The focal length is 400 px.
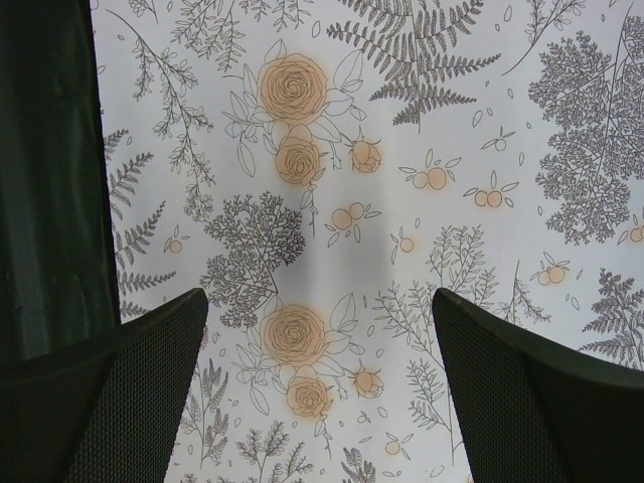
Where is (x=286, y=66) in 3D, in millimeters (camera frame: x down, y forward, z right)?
(-103, 227, -21)

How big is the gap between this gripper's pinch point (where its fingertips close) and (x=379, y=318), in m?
0.105

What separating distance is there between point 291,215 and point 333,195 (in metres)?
0.028

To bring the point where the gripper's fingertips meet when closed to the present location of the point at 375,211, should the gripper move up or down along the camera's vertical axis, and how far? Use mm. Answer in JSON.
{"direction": "up", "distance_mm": 39}

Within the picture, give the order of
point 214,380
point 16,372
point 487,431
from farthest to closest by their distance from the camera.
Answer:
point 214,380, point 487,431, point 16,372

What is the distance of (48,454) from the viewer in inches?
2.57

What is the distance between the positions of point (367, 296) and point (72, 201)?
188 millimetres

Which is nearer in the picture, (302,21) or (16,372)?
(16,372)

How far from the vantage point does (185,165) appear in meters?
0.234

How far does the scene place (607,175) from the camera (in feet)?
0.761

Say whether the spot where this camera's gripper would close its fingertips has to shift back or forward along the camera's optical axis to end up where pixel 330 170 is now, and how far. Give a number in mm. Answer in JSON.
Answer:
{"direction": "forward", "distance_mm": 84}

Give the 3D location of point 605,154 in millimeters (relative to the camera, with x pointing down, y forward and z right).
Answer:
(-54, 230, 167)

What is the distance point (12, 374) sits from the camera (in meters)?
0.070

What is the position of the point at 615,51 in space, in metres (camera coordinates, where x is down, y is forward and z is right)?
(-0.111, 0.224, 0.167)

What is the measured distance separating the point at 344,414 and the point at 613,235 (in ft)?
0.650

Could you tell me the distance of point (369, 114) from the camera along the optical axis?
0.229 metres

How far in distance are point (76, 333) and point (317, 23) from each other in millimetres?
239

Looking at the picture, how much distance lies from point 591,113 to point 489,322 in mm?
192

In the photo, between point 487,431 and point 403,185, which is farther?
point 403,185

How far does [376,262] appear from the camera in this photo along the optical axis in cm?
24.0

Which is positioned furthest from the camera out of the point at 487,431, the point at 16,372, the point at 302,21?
the point at 302,21

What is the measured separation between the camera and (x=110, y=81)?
0.750 feet

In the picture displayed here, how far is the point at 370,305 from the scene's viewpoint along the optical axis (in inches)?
9.57

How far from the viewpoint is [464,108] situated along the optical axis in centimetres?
22.8

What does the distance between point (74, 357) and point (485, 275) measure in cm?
21.9

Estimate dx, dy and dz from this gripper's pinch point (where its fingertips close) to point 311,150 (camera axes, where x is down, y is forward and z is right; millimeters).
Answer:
(-75, 83, -5)

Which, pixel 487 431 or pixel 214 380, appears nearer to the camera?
pixel 487 431
